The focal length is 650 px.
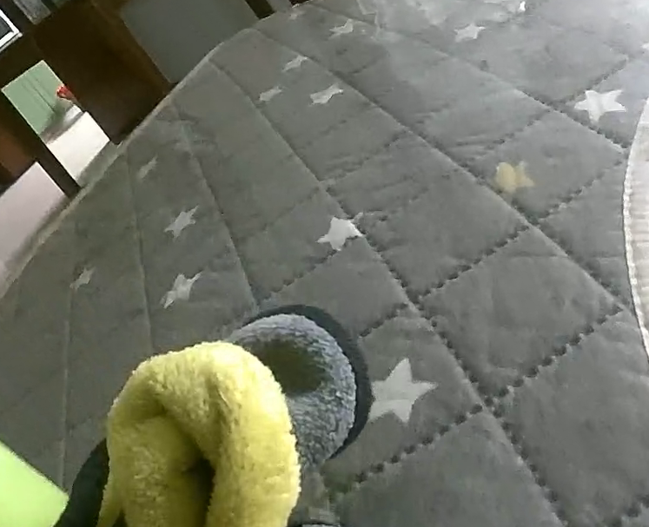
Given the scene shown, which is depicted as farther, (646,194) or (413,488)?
(646,194)

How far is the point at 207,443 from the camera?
9.8 cm

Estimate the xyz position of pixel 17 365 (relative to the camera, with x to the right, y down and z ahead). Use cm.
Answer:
(-17.0, 5.5, 32.7)

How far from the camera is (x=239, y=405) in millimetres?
97

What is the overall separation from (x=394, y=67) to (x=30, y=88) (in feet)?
11.262

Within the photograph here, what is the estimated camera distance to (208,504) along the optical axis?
0.097 metres

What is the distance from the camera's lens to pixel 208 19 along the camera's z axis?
7.993 feet

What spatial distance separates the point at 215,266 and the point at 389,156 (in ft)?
0.322

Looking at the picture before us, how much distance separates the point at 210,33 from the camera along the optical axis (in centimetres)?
249.4

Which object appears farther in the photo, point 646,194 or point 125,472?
point 646,194

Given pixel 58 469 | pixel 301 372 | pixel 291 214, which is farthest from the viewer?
pixel 291 214

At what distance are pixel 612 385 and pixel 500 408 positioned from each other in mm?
33

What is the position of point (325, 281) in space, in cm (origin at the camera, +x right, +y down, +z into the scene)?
(0.0, 0.7, 25.4)

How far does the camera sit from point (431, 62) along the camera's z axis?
1.190ft

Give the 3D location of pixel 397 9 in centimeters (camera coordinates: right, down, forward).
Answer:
(6.2, -19.3, 46.5)

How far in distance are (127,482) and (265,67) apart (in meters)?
0.449

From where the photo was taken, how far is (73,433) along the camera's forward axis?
254 mm

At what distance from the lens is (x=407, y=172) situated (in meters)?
0.286

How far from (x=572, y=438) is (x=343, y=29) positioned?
15.87 inches

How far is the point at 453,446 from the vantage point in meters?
0.171

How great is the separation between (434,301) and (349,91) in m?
0.204

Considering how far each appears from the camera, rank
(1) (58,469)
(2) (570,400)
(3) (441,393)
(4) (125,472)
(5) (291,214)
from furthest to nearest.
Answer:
(5) (291,214) → (1) (58,469) → (3) (441,393) → (2) (570,400) → (4) (125,472)

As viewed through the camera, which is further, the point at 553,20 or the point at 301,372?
the point at 553,20
